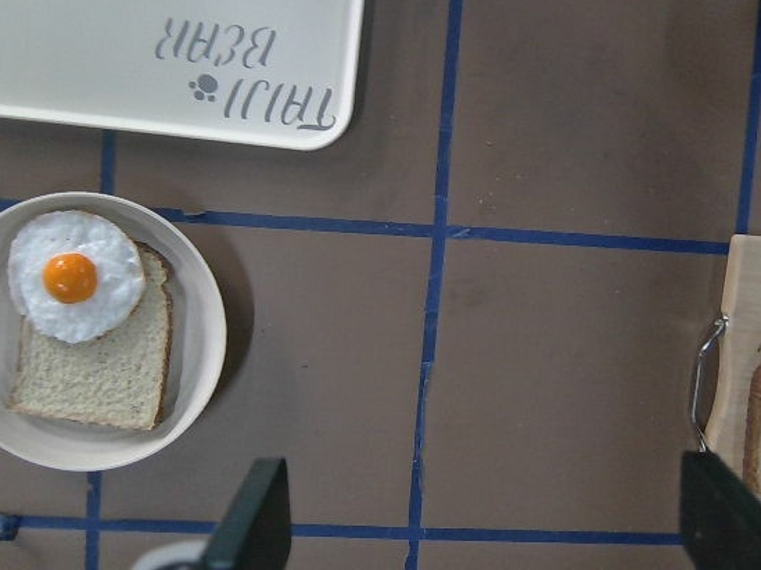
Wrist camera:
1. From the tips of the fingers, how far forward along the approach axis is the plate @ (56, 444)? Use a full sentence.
Looking down the gripper's axis, the fingertips are behind the plate @ (56, 444) by 28.6 cm.
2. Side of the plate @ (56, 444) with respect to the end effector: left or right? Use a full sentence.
Compared with the jaws, the plate @ (56, 444) is off to the left.
